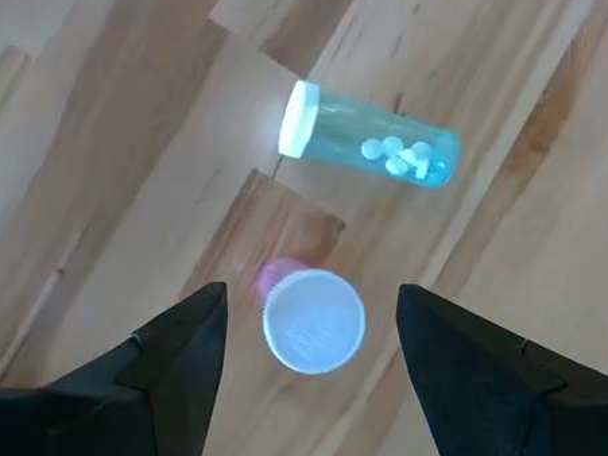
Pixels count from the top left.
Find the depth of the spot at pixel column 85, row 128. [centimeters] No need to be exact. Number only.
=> 16
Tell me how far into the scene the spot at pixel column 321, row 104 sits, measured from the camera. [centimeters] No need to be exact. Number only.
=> 16
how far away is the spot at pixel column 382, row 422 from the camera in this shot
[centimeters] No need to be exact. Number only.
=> 19
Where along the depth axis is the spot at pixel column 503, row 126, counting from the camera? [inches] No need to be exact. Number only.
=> 8
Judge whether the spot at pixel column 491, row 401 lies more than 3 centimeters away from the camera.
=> Yes
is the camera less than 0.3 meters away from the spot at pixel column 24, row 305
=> Yes
